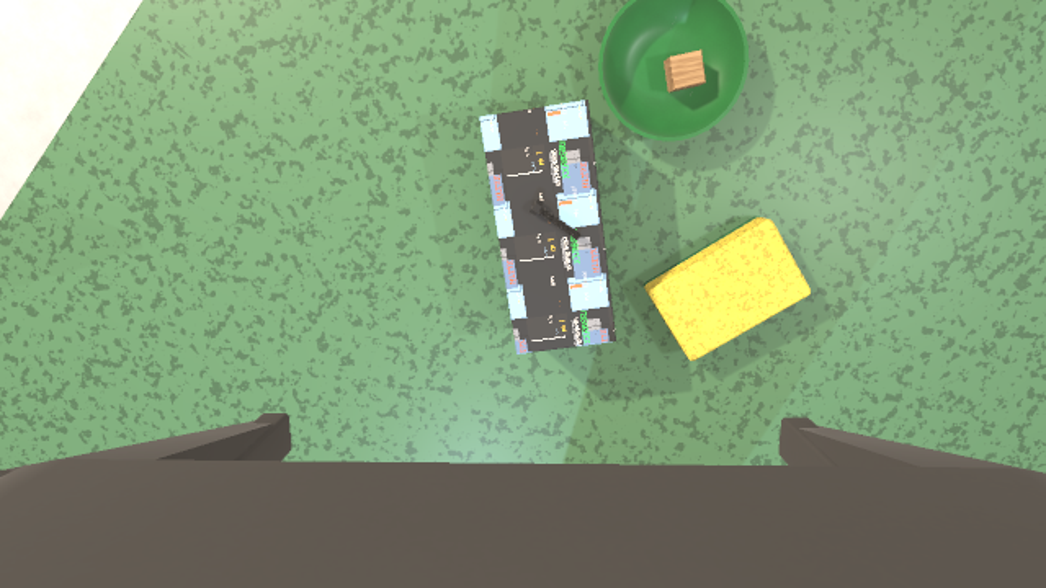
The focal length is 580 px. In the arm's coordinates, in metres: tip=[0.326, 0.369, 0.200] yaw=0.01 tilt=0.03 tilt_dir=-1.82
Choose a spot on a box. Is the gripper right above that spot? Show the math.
Box: at (536, 247)
Going straight down, the gripper lands at: (537, 241)
Error right in the image ≈ 0.000 m
Error up in the image ≈ -0.004 m
Image right, in the arm's axes = (cos(yaw), sin(yaw)) = (cos(0.01), sin(0.01)) = (1.000, 0.010)
Image up, in the arm's axes = (-sin(yaw), cos(yaw)) = (-0.010, 1.000)
Move = error right × image right + error up × image up = 0.000 × (1.000, 0.010) + (-0.004) × (-0.010, 1.000) = (0.000, -0.004) m
New position = tip + move = (0.326, 0.369) + (0.000, -0.004) = (0.326, 0.365) m
Length of the move = √(0.000² + (-0.004)²) = 0.004 m
Lined up (within 0.02 m)? 0.004 < 0.02, so yes
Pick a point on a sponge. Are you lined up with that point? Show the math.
Sponge: at (728, 286)
Going straight down, the gripper lands at: (537, 241)
Error right in the image ≈ 0.153 m
Error up in the image ≈ -0.042 m
Image right, in the arm's axes = (cos(yaw), sin(yaw)) = (cos(0.01), sin(0.01)) = (1.000, 0.010)
Image up, in the arm's axes = (-sin(yaw), cos(yaw)) = (-0.010, 1.000)
Move = error right × image right + error up × image up = 0.153 × (1.000, 0.010) + (-0.042) × (-0.010, 1.000) = (0.153, -0.040) m
New position = tip + move = (0.326, 0.369) + (0.153, -0.040) = (0.479, 0.329) m
Length of the move = √(0.153² + (-0.040)²) = 0.158 m
Lined up (within 0.02 m)? 0.158 ≥ 0.02, so no
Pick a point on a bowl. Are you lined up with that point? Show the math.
Bowl: at (644, 69)
Going straight down, the gripper lands at: (537, 241)
Error right in the image ≈ 0.083 m
Error up in the image ≈ 0.125 m
Image right, in the arm's axes = (cos(yaw), sin(yaw)) = (cos(0.01), sin(0.01)) = (1.000, 0.010)
Image up, in the arm's axes = (-sin(yaw), cos(yaw)) = (-0.010, 1.000)
Move = error right × image right + error up × image up = 0.083 × (1.000, 0.010) + 0.125 × (-0.010, 1.000) = (0.082, 0.126) m
New position = tip + move = (0.326, 0.369) + (0.082, 0.126) = (0.408, 0.495) m
Length of the move = √(0.082² + 0.126²) = 0.150 m
Lined up (within 0.02 m)? 0.150 ≥ 0.02, so no
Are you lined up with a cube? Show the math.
Cube: at (685, 71)
Going straight down, the gripper lands at: (537, 241)
Error right in the image ≈ 0.109 m
Error up in the image ≈ 0.121 m
Image right, in the arm's axes = (cos(yaw), sin(yaw)) = (cos(0.01), sin(0.01)) = (1.000, 0.010)
Image up, in the arm's axes = (-sin(yaw), cos(yaw)) = (-0.010, 1.000)
Move = error right × image right + error up × image up = 0.109 × (1.000, 0.010) + 0.121 × (-0.010, 1.000) = (0.108, 0.122) m
New position = tip + move = (0.326, 0.369) + (0.108, 0.122) = (0.434, 0.491) m
Length of the move = √(0.108² + 0.122²) = 0.163 m
Lined up (within 0.02 m)? 0.163 ≥ 0.02, so no
